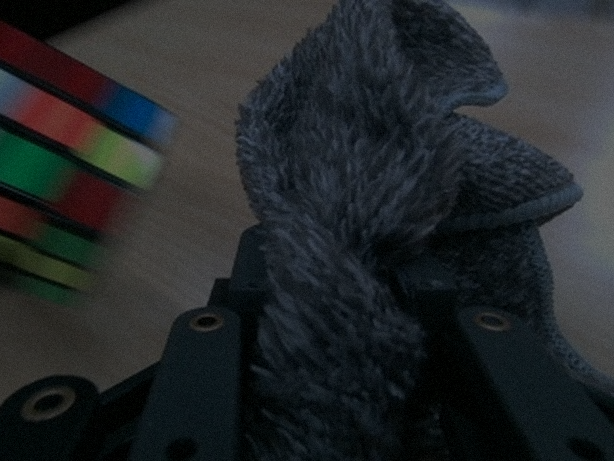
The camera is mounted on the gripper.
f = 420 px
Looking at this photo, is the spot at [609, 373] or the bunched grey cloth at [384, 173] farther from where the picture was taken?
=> the spot at [609, 373]
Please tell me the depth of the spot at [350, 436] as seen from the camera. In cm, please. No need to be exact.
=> around 7 centimeters
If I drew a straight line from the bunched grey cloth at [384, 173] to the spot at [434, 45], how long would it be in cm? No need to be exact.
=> around 5 centimeters
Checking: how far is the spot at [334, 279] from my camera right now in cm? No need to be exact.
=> around 7 centimeters
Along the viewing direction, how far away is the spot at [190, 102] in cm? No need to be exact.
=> around 33 centimeters
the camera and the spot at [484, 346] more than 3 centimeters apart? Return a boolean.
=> true
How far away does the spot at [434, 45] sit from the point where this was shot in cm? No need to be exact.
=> around 11 centimeters
